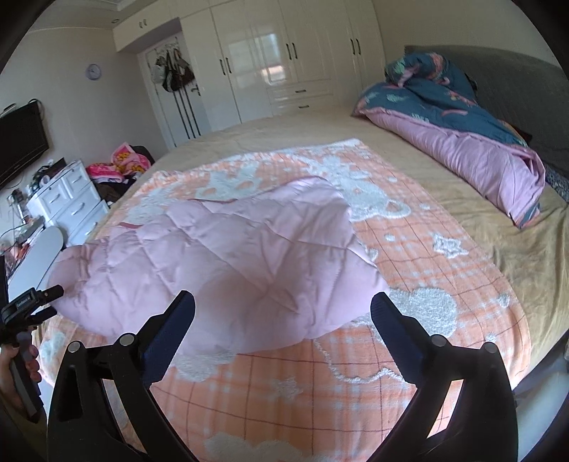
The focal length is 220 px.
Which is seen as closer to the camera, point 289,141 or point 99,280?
point 99,280

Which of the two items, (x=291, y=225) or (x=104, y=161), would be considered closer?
(x=291, y=225)

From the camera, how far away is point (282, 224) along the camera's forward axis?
0.912ft

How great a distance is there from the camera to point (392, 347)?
0.250ft

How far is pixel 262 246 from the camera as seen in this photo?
256mm

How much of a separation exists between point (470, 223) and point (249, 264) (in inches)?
16.40

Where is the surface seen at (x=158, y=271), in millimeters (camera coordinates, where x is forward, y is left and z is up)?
(245, 159, -48)

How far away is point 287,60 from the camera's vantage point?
193.0cm

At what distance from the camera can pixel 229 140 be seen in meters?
1.17

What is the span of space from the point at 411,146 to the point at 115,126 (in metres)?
2.84

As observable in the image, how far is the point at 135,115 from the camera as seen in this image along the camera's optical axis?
2130 millimetres

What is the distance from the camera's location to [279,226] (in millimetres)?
278

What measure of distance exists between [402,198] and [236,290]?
0.39 metres

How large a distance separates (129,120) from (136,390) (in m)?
3.16

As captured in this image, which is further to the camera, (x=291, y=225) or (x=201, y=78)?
(x=201, y=78)

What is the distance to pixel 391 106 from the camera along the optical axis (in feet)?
2.48

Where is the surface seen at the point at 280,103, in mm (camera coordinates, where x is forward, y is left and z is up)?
(2280, 31, 1553)

